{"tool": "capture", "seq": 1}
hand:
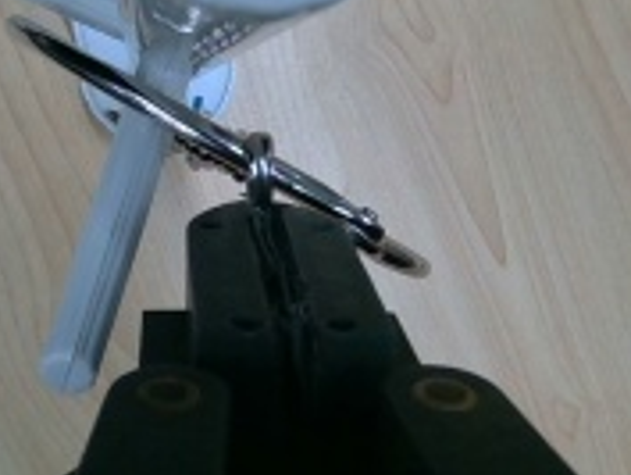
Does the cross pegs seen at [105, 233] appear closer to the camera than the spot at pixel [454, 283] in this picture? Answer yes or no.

Yes

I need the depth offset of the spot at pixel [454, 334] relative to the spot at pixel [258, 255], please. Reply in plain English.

Roughly 24.1 cm.

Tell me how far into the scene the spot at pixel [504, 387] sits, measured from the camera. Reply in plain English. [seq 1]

Approximately 34.6 cm.

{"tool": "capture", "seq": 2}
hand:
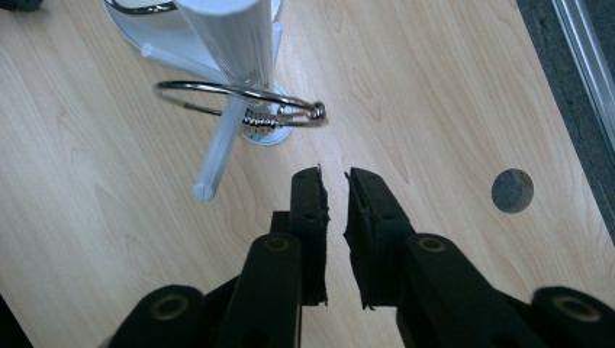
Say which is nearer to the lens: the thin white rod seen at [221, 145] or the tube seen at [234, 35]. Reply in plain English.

It's the tube.

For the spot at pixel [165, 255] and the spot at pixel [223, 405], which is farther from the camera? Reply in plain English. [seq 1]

The spot at pixel [165, 255] is the farther one.

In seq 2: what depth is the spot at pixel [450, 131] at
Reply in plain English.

Estimated at 33.3 cm.

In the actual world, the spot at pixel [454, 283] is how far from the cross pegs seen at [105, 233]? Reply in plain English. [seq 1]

25.9 cm

